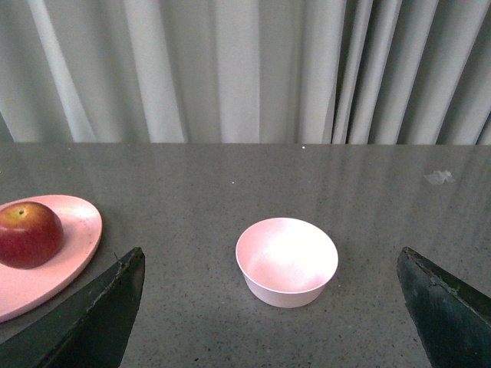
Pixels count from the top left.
What side-to-side motion aligns the claw with the bowl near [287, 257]? Report lengths in centimeters. Just the number. Count left as positive.
-4.7
What side-to-side motion aligns the claw with the plate near [26, 289]? Report lengths in centimeters. Just the number. Positive means left.
27.1
What side-to-side motion aligns the claw with the apple? Report lengths in centimeters. Just the number. Positive means left.
27.3
Tell me how much farther the gripper must advance to line up with the apple. Report lengths in centimeters. Just the number.
22.1
